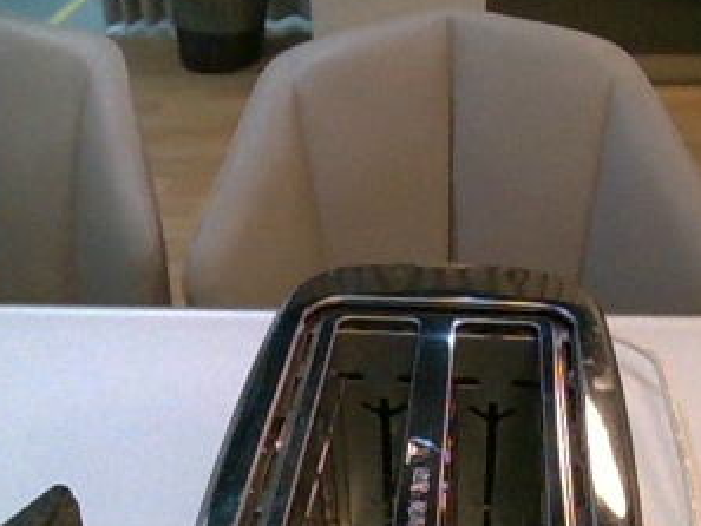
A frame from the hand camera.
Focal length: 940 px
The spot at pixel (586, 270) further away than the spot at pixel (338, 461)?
yes
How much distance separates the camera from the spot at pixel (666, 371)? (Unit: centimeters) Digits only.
69.7
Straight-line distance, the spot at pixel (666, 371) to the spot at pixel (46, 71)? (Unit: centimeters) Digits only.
65.9
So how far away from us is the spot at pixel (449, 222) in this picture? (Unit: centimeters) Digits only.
94.5
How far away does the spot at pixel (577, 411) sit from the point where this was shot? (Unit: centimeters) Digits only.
36.7
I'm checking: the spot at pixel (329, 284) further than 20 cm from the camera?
yes
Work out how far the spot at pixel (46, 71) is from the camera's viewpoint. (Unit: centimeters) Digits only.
95.7
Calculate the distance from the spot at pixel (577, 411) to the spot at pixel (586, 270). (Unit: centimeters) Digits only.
55.8
